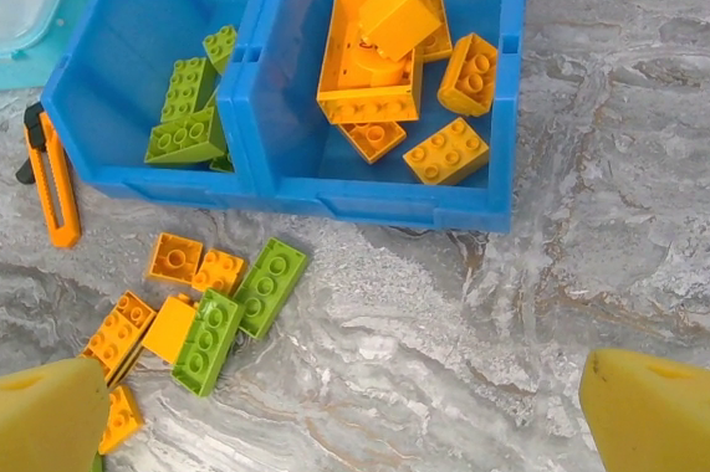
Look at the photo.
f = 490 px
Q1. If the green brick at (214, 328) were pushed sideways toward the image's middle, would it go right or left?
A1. right

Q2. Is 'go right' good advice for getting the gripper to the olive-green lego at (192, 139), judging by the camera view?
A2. no

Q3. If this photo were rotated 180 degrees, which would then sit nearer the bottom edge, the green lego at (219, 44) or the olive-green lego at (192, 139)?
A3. the green lego

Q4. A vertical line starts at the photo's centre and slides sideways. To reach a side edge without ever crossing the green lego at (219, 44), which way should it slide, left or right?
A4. right

